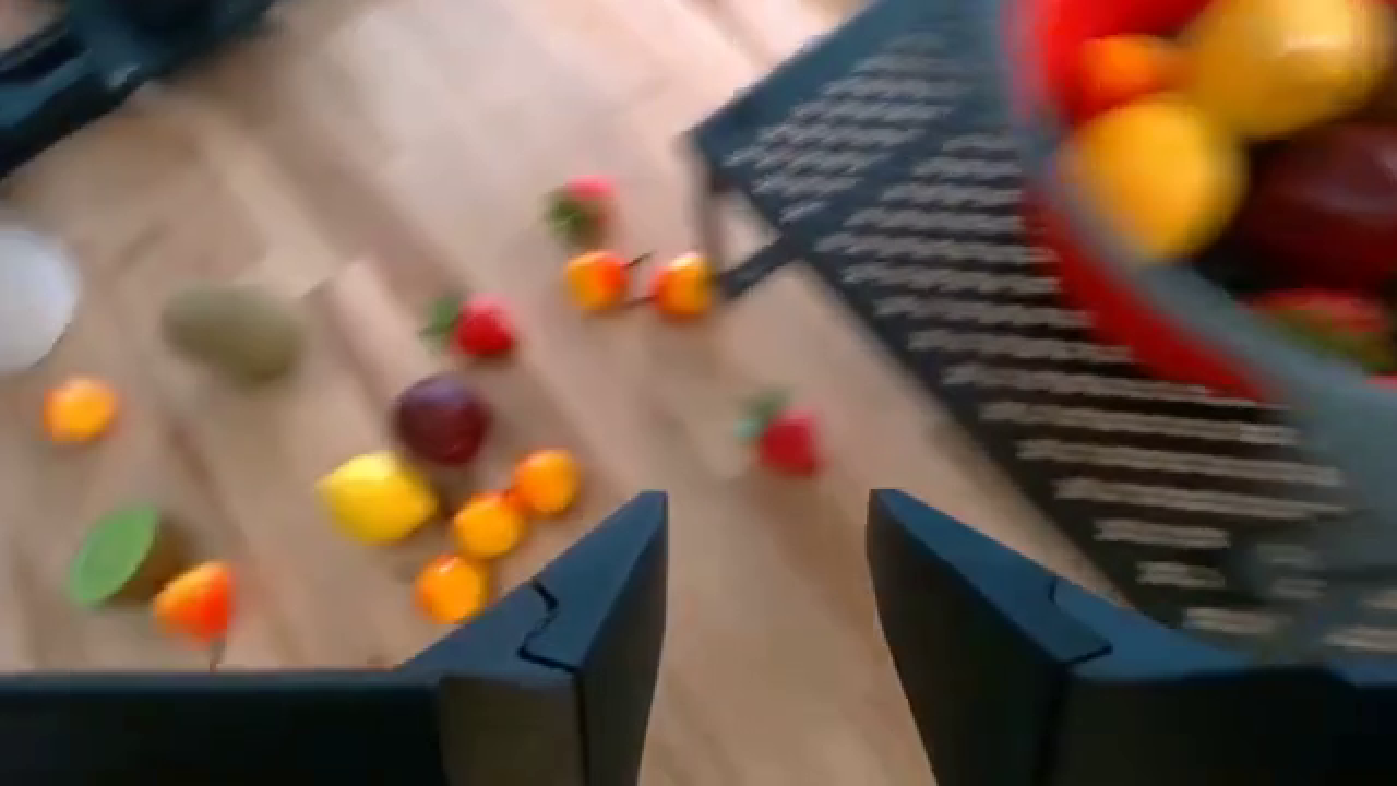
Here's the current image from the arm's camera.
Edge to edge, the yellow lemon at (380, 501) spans 43 mm.
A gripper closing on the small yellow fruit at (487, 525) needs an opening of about 31 mm.
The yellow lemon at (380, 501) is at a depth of 339 mm.
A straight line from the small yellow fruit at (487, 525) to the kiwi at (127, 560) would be 179 mm long.
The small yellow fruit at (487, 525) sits 339 mm from the camera.
